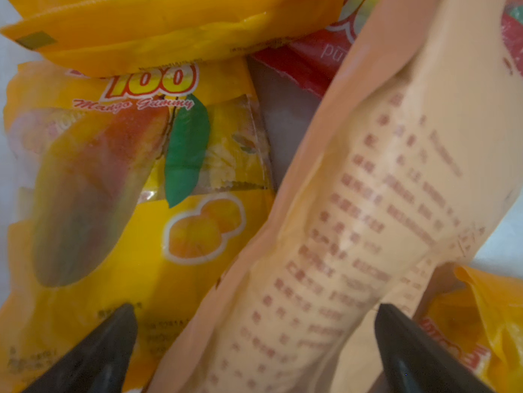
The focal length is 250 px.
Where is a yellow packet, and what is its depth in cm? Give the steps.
Pixel: (127, 10)
Edges: (20, 12), (339, 12)
Size in the image = 339 - 20 = 319 px
Physical size ≈ 12.3 cm
Depth = focal length * physical size / size in the image = 250 * 12.3 / 319 = 9.6 cm
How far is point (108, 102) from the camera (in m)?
0.119
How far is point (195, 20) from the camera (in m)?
0.098
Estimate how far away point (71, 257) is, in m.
0.092
